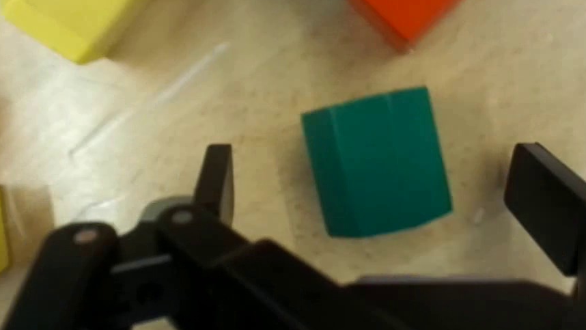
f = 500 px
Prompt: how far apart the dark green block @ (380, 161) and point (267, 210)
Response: 5.6 centimeters

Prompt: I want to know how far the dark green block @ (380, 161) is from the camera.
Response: 15.1 centimeters

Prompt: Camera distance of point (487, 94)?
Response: 17.4 centimeters

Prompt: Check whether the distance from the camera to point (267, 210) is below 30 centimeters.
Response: yes

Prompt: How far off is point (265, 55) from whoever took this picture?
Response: 19.0 centimeters

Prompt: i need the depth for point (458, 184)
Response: 17.6 centimeters

